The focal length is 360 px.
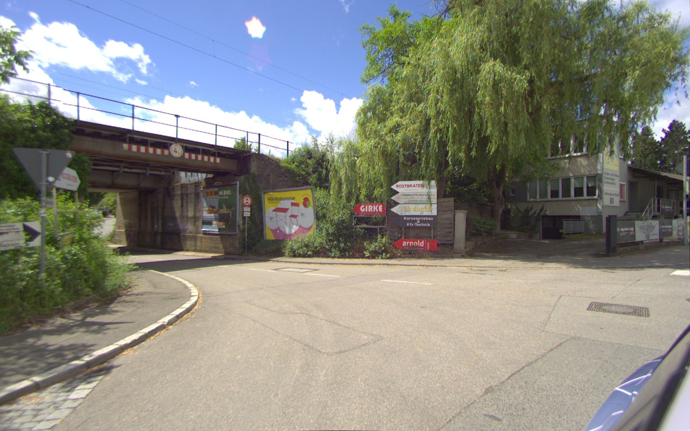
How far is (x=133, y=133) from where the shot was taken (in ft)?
52.4

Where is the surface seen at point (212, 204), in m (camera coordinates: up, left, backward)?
(0.41, 7.64, -21.38)

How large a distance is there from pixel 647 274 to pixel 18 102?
19.9 m

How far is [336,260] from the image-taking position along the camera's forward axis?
14.6 meters

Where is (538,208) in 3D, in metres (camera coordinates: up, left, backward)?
(0.27, -16.26, -29.21)

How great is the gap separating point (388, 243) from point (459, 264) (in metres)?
3.40

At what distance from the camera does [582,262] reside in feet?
38.3

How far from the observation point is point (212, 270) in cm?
1264

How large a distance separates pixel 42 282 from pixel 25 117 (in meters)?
9.04

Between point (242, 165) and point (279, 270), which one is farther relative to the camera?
point (242, 165)

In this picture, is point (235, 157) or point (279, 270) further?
point (235, 157)

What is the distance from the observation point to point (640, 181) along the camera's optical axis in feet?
96.5

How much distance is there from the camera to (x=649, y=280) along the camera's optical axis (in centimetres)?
817

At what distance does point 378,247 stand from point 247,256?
6.95m

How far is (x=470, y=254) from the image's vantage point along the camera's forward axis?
14289 mm

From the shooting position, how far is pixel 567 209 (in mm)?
27425

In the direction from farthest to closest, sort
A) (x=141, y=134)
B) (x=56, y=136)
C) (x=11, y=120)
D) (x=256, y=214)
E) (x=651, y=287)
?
(x=256, y=214)
(x=141, y=134)
(x=56, y=136)
(x=11, y=120)
(x=651, y=287)

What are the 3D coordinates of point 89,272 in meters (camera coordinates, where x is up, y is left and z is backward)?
(-1.17, 4.97, -7.07)

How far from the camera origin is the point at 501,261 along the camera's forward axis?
1259 centimetres

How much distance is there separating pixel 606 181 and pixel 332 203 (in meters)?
21.3

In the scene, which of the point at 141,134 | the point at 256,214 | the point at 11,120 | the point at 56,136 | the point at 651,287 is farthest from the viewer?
the point at 256,214

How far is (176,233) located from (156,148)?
9.25 metres

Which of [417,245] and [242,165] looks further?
[242,165]
